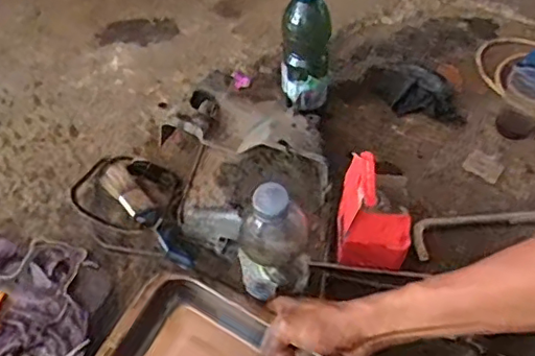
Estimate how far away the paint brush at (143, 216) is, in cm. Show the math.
Edges: (107, 165), (194, 262)
True span across the view ≈ 16.8 cm
Apparent span = √((194 - 107)² + (262 - 165)²) = 130 px
Focal length ≈ 590 px
Depth = focal length × true span / apparent span = 590 × 16.8 / 130 = 76.2 cm
